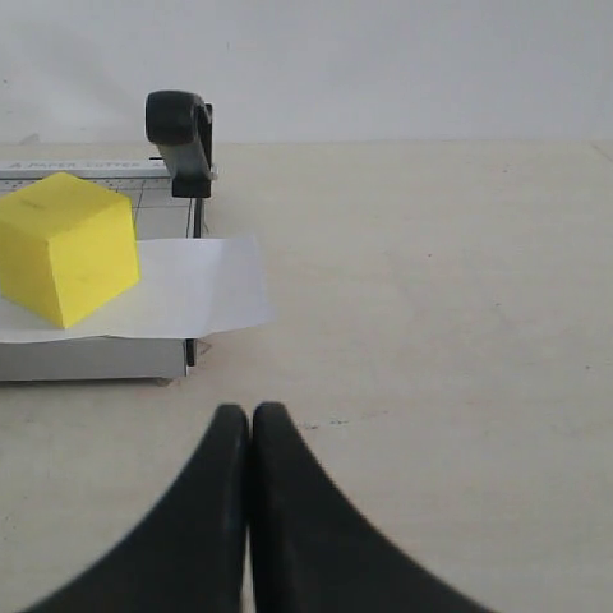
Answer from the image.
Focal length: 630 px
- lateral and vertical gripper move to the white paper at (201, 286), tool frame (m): left 0.028, down 0.069
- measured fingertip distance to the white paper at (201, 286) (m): 0.281
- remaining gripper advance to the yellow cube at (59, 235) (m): 0.223
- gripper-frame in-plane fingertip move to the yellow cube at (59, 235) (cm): left 9.9, down 2.1
